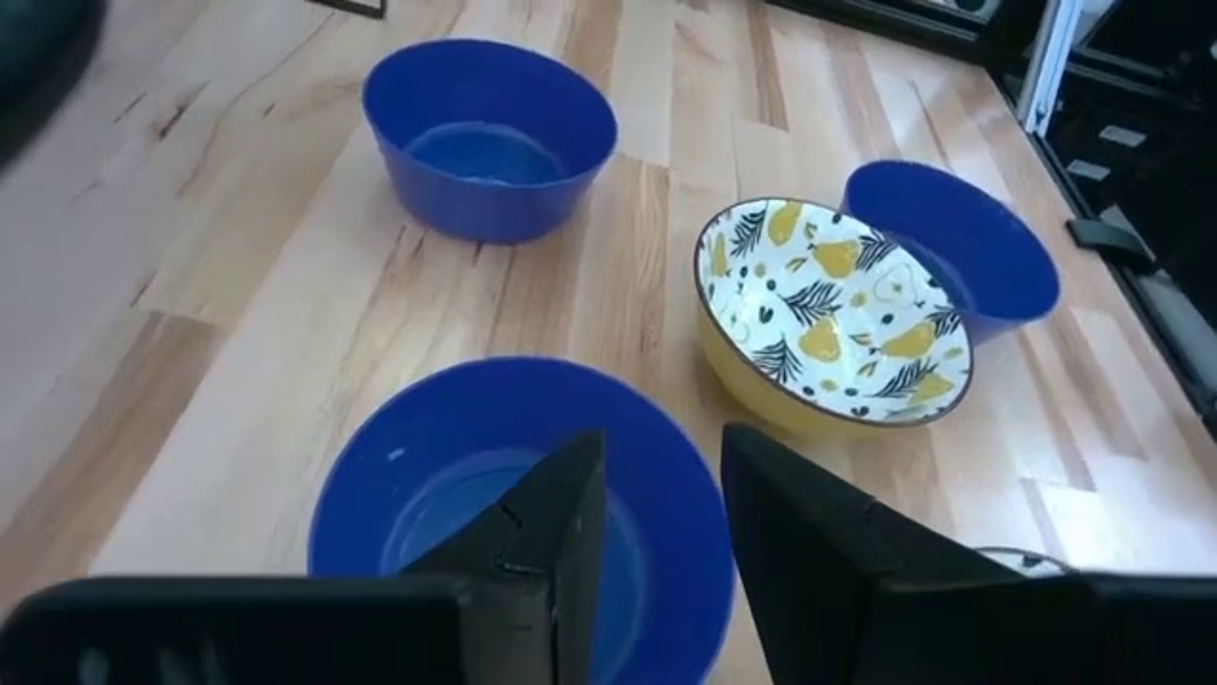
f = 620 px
**Question:** Does the blue bowl at [491, 122] stretch wider than 10in? Answer yes or no.
**Answer:** No.

**Question:** How far does the blue bowl at [491, 122] sit from the patterned bowl at [830, 326], in inches?
**Answer:** 8.6

**Question:** Of the patterned bowl at [830, 326] and the blue bowl at [491, 122], which is a longer way from the camera?
**Answer:** blue bowl

